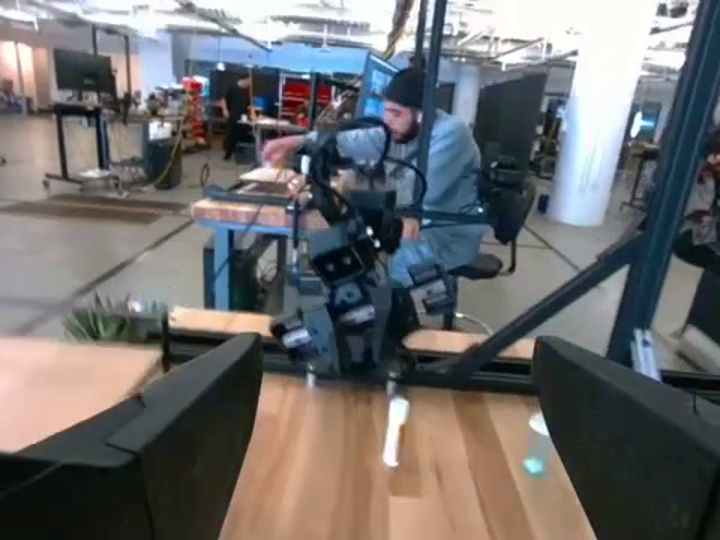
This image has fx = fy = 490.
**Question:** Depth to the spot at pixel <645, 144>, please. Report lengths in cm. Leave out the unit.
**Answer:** 505.6

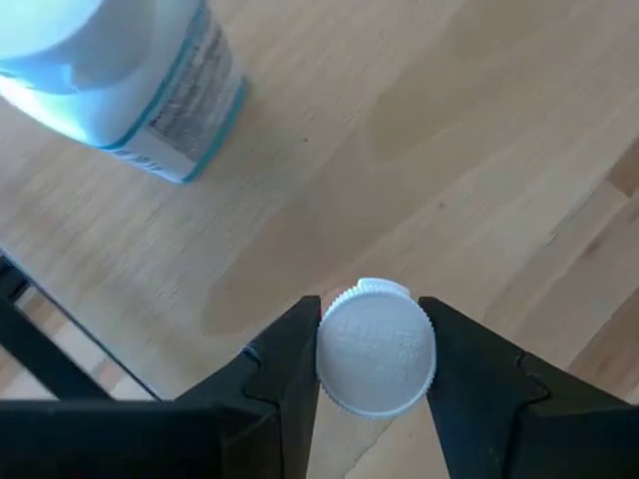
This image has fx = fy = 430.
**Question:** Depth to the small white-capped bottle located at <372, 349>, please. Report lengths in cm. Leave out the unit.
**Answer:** 9.3

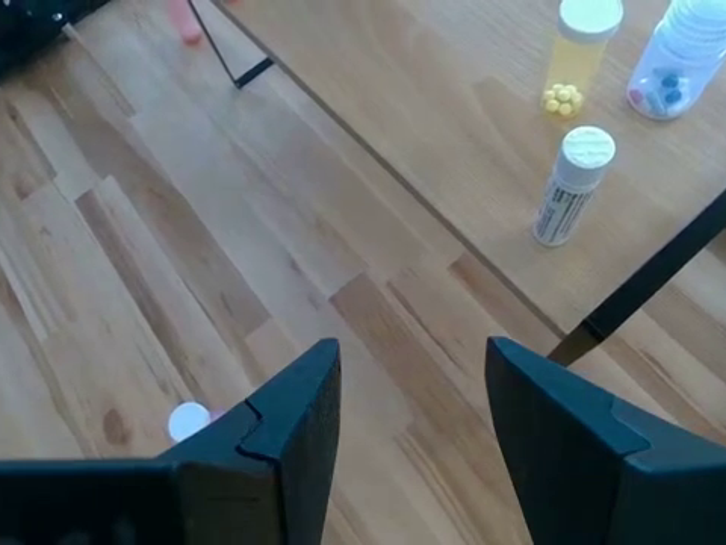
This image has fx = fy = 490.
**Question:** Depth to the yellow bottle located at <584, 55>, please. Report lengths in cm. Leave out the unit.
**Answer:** 22.1

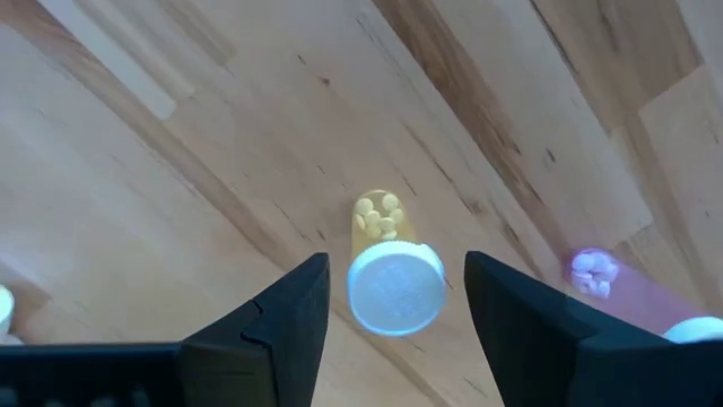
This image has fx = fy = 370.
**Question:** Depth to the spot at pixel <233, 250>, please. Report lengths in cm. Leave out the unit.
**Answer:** 15.5

